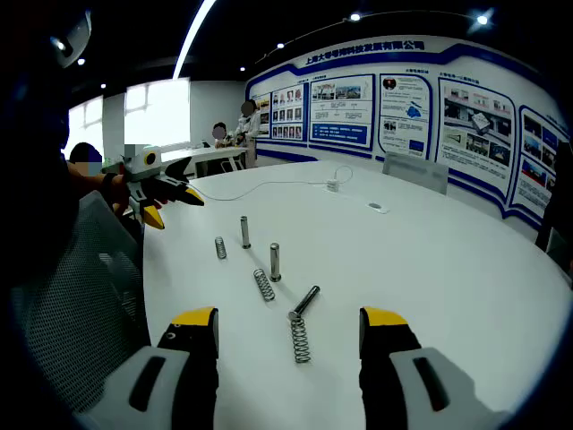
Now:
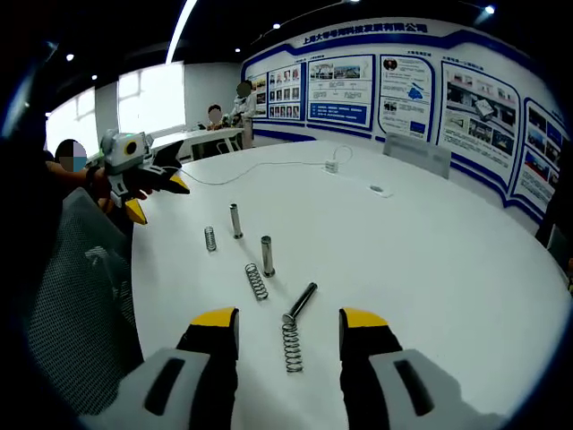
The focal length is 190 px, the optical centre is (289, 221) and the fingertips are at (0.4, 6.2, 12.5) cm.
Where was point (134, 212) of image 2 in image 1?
[153, 217]
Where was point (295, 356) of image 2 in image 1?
[303, 348]
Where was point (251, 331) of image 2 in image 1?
[260, 328]
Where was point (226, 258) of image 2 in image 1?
[236, 265]
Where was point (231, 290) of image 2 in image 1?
[240, 293]
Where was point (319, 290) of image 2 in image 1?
[321, 292]
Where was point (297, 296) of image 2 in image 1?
[302, 298]
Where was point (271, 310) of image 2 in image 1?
[278, 309]
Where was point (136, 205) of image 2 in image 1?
[154, 211]
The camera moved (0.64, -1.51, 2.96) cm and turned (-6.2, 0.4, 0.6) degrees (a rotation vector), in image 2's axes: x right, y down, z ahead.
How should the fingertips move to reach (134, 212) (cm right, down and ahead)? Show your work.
Match in image 1: (153, 217)
Lens distortion: too large to triangulate
Estimated depth ≈ 19.6 cm
Right of the camera ≈ -21.3 cm
Down from the camera ≈ -1.2 cm
Offset = (right, down, depth) - fingertips = (-21.3, -1.2, 19.6) - (0.4, 6.2, 12.5) = (-21.7, -7.4, 7.1) cm
Between the fingers? no
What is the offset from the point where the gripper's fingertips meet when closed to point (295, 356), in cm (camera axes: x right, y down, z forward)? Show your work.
Match in image 1: (303, 348)
Lens distortion: too large to triangulate
Estimated depth ≈ 14.9 cm
Right of the camera ≈ 0.6 cm
Down from the camera ≈ 12.9 cm
Offset = (right, down, depth) - fingertips = (0.6, 12.9, 14.9) - (0.4, 6.2, 12.5) = (0.2, 6.7, 2.4) cm
Between the fingers? no
